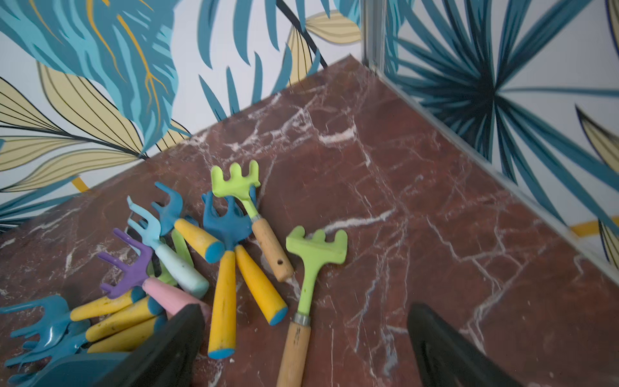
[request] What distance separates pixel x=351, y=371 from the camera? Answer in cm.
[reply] 21.7 centimeters
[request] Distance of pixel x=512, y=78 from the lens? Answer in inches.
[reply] 10.1 inches
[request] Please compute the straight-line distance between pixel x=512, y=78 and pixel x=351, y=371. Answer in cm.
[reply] 35.5 centimeters
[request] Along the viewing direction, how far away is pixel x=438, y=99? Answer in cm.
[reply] 37.3 centimeters
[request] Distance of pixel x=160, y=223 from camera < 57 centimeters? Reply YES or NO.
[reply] YES
